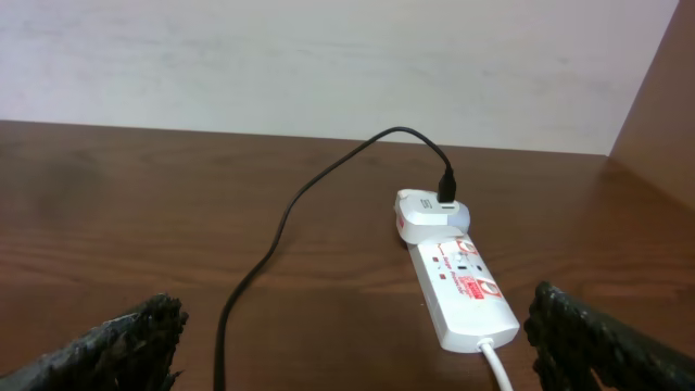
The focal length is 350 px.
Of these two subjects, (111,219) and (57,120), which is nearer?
(111,219)

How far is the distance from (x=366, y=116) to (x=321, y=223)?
10.58 inches

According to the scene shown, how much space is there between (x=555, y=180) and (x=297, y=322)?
468mm

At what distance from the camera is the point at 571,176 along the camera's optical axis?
56.3 cm

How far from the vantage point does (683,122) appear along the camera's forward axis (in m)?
0.517

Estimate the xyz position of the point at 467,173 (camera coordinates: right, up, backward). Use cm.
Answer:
(19.1, 3.2, -54.6)

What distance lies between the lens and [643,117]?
0.589 metres

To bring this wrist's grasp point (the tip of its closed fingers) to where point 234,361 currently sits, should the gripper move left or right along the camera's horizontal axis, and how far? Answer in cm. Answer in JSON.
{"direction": "left", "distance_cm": 8.0}

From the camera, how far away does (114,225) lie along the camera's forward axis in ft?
1.226

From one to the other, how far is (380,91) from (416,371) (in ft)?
1.462

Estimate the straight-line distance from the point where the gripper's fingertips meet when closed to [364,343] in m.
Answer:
0.199

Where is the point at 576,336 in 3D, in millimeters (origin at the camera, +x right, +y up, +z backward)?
(50, -31, -75)

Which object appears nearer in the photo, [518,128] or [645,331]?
[645,331]

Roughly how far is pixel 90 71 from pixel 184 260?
0.401 m

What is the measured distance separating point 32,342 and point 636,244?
0.600 m

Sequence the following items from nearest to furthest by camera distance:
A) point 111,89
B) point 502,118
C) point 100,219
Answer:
point 100,219 → point 111,89 → point 502,118

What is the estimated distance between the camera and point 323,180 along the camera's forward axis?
49.2cm

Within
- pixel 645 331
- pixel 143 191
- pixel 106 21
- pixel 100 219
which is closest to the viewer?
pixel 645 331

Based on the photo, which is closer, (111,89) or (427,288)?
(427,288)

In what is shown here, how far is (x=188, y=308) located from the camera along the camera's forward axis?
0.955 feet

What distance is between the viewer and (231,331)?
0.275 m

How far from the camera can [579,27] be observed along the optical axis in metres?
0.552

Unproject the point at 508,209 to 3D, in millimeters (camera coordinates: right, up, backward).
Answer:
(217, -20, -463)

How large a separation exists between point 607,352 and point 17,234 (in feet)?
1.554

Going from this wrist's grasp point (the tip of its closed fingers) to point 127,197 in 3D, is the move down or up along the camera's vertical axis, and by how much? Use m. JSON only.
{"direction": "up", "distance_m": 0.031}

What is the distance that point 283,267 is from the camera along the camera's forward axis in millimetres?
341

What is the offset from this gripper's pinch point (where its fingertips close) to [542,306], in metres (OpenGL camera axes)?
(0.050, 0.006, 0.007)
